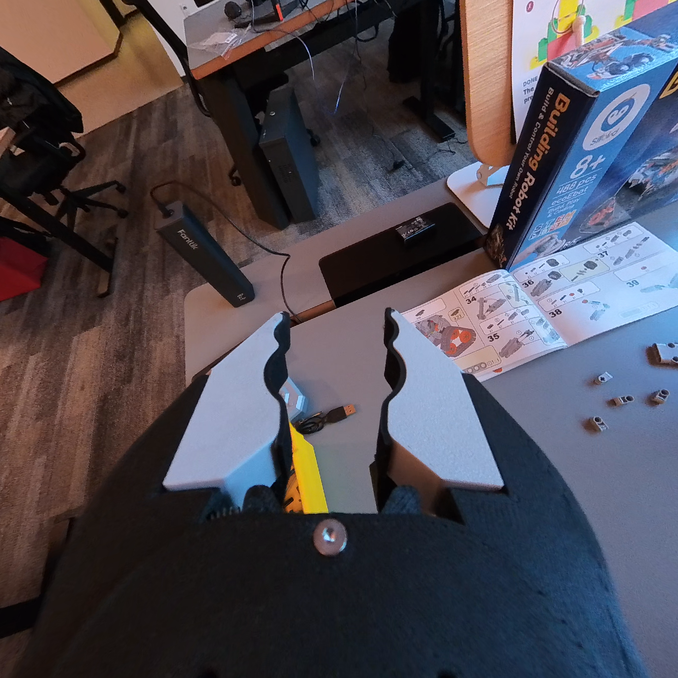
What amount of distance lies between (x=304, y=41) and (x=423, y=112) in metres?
0.936

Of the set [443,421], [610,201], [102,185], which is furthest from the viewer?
[102,185]

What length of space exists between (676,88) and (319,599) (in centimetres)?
39.8

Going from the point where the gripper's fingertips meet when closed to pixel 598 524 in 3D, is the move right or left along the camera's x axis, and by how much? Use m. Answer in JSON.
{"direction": "right", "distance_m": 0.242}

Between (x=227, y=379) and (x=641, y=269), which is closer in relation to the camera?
(x=227, y=379)

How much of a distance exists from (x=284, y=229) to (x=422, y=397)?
1.773 metres

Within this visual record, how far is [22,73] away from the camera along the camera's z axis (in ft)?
5.399

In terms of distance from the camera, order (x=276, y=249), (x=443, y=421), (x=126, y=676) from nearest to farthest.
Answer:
1. (x=126, y=676)
2. (x=443, y=421)
3. (x=276, y=249)

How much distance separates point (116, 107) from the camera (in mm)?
3534

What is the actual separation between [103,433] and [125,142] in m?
3.158

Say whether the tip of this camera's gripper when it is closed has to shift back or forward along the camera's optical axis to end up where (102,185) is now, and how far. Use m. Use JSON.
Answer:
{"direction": "forward", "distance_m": 2.131}

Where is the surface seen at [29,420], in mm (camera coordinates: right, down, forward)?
(-1636, 428, 1502)

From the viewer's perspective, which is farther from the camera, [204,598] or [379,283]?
[379,283]

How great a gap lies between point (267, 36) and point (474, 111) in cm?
120.3

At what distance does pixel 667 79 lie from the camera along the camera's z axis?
0.213 m

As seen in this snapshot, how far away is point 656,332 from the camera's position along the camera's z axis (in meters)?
0.324

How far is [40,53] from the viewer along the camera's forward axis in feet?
14.383

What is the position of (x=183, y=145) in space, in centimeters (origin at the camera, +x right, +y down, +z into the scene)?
(-139.6, -173.5, 255.2)

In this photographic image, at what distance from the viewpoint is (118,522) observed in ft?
0.184

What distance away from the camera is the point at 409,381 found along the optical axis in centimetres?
8.9

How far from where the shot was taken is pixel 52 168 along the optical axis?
6.229ft

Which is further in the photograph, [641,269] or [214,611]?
[641,269]

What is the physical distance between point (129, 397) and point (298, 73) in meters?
3.052

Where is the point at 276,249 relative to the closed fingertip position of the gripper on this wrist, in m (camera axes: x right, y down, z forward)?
(-0.354, -0.494, 1.456)

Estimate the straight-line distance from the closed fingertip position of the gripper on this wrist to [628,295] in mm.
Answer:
404

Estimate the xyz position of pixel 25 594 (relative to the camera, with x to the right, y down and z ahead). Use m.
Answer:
(-1.202, 0.979, 1.090)

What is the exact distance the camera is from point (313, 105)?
7.413ft
